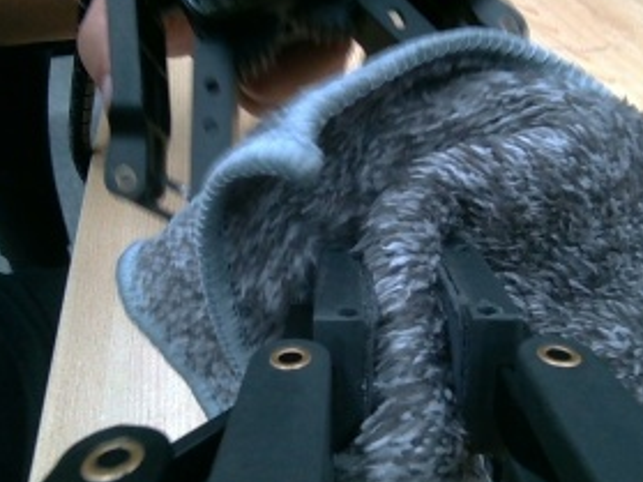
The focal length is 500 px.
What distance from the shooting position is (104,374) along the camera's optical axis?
0.203 metres

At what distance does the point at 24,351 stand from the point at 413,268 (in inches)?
9.62

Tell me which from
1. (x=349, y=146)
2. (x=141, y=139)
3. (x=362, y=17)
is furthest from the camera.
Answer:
(x=362, y=17)

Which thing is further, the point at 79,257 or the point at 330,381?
the point at 79,257

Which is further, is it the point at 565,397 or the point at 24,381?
the point at 24,381

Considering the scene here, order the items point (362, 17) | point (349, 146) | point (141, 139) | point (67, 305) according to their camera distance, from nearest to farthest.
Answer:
point (349, 146)
point (141, 139)
point (362, 17)
point (67, 305)

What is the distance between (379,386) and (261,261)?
30mm

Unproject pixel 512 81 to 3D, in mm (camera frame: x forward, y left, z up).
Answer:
(94, -37, 31)

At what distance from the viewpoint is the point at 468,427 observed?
7.4 centimetres

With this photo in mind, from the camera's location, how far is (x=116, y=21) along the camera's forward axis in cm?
12.4

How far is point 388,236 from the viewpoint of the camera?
0.288 ft

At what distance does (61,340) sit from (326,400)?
189mm

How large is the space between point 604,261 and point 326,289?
5.6 centimetres

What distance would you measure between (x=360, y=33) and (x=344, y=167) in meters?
0.077

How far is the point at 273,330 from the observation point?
3.56 inches

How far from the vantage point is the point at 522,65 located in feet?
0.319

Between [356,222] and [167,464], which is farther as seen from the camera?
[356,222]

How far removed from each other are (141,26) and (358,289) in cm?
9.3

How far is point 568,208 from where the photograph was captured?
91mm

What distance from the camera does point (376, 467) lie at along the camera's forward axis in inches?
2.79

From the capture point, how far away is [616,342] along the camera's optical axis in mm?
89

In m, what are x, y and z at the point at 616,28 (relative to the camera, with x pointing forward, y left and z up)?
(0.398, -0.246, 0.177)

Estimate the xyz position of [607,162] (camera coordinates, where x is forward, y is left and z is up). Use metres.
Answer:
(0.093, -0.055, 0.015)
